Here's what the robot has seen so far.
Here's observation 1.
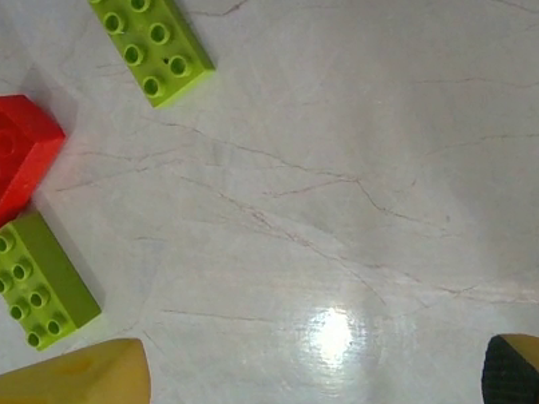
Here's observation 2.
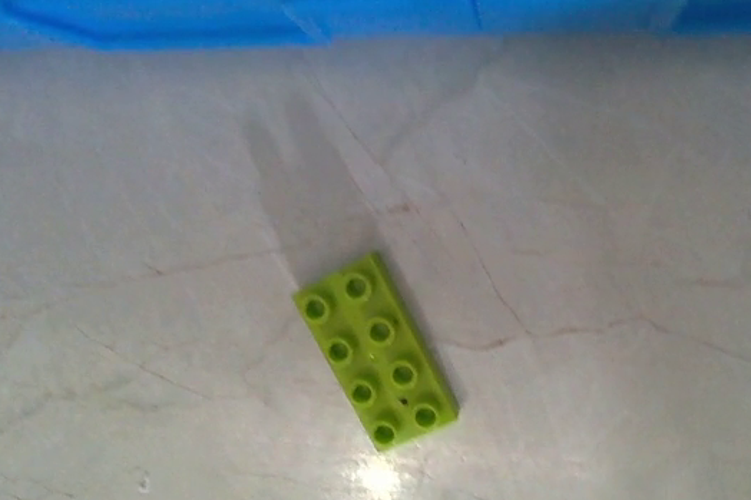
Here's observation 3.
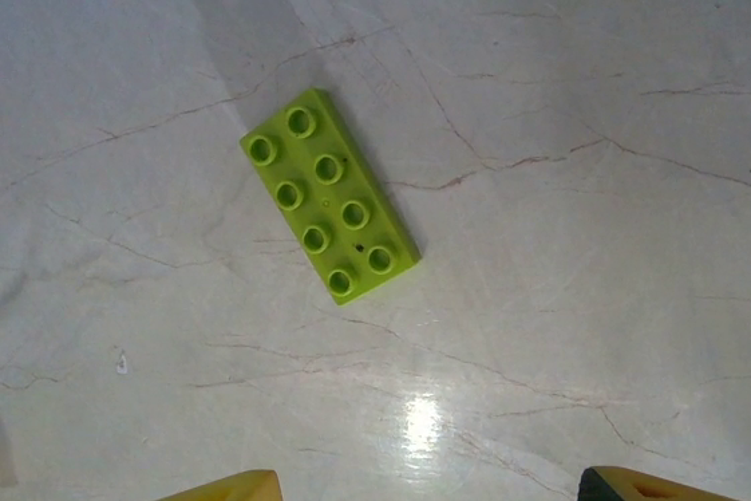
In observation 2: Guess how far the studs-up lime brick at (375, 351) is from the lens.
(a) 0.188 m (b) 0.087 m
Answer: a
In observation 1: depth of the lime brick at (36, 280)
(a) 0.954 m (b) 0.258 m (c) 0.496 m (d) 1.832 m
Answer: b
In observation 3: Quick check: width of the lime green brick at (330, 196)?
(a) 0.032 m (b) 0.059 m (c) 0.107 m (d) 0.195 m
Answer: a
